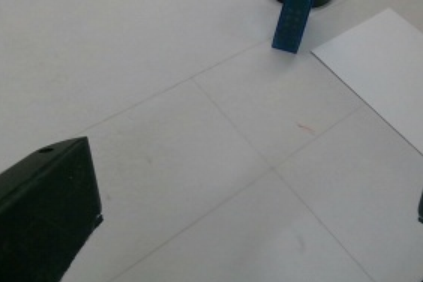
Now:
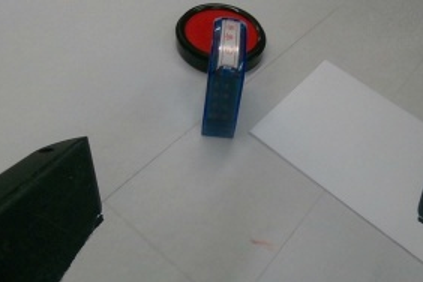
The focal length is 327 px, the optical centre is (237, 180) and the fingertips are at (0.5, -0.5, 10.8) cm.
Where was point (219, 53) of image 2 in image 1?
out of view
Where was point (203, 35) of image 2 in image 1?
out of view
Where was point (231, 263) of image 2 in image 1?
[279, 135]
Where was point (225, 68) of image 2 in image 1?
out of view
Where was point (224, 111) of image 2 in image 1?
[293, 30]
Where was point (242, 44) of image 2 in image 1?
out of view
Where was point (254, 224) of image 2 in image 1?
[302, 114]
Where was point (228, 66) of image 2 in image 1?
out of view
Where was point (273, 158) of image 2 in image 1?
[327, 73]
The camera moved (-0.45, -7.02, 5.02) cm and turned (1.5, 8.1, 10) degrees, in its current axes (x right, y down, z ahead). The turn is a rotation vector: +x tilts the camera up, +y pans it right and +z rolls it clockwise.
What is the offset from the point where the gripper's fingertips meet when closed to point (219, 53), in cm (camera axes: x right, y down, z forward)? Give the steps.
Match in image 1: out of view, so can't triangulate
Depth by eye ≈ 17.0 cm
Right of the camera = (x − centre x) × depth / focal length = (219 − 237) × 17.0 / 327 = -0.9 cm
Down from the camera = (y − centre y) × depth / focal length = (53 − 180) × 17.0 / 327 = -6.6 cm
Offset = (right, down, depth) − fingertips = (-0.9, -6.6, 17.0) − (0.5, -0.5, 10.8) = (-1.4, -6.1, 6.2) cm
Between the fingers? no
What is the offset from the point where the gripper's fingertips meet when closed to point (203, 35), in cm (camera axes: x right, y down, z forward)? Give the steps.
Match in image 1: out of view, so can't triangulate
Depth by eye ≈ 24.3 cm
Right of the camera = (x − centre x) × depth / focal length = (203 − 237) × 24.3 / 327 = -2.5 cm
Down from the camera = (y − centre y) × depth / focal length = (35 − 180) × 24.3 / 327 = -10.8 cm
Offset = (right, down, depth) − fingertips = (-2.5, -10.8, 24.3) − (0.5, -0.5, 10.8) = (-3.0, -10.3, 13.5) cm
Between the fingers? no
